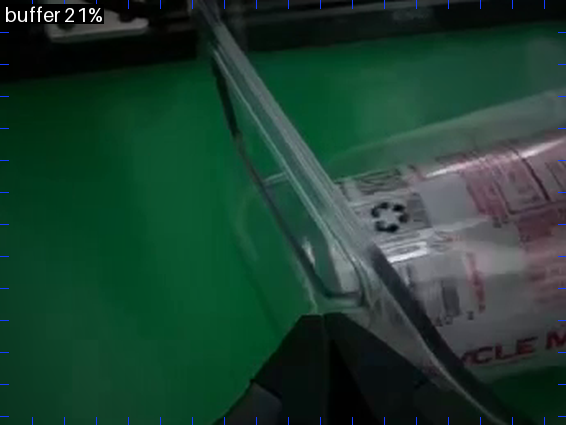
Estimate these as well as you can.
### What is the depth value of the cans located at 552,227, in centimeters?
13.4 centimetres

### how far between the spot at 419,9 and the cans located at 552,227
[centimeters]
23.7 centimetres

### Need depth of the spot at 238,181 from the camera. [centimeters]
25.0 centimetres

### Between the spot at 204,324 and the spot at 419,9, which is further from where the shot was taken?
The spot at 419,9

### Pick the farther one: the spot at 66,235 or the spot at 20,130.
The spot at 20,130

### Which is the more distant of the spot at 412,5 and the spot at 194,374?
The spot at 412,5

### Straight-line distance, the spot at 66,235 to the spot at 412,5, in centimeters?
24.4 centimetres

